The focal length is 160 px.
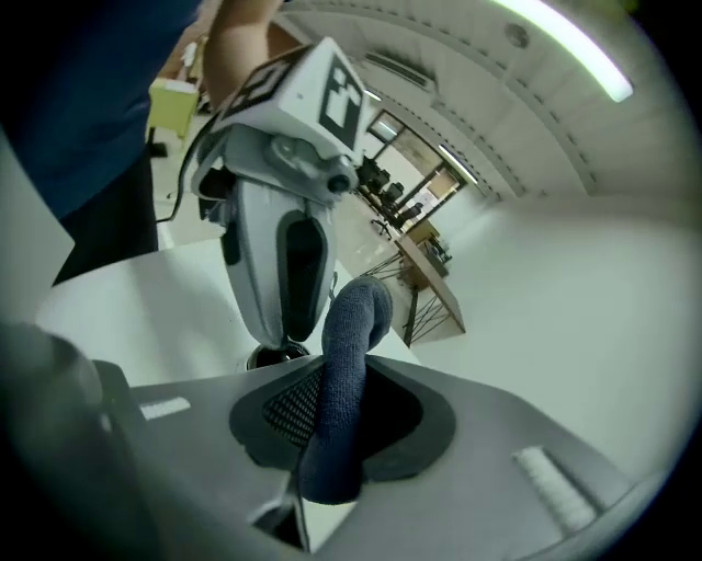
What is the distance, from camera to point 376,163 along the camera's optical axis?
4.032 m

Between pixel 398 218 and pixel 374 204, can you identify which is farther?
pixel 374 204

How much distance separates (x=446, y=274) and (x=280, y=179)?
8.851ft

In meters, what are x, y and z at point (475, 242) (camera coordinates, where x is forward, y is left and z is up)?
(2.325, -2.083, 0.533)

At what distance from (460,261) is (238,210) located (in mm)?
2847

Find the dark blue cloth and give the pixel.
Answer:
(351, 330)

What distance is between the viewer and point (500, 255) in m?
1.515

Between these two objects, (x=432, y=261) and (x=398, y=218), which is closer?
(x=432, y=261)

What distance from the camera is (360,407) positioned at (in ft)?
0.255

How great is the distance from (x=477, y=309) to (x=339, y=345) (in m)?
1.647

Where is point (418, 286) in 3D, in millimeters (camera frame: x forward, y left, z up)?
(2707, -1182, -199)

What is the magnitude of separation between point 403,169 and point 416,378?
515.2cm

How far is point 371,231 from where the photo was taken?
3247 mm

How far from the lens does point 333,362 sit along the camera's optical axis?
90 millimetres

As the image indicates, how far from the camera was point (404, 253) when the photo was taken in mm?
1267

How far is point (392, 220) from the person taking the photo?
3712 millimetres

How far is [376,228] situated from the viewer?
11.860ft

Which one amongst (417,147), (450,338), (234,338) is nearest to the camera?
(234,338)
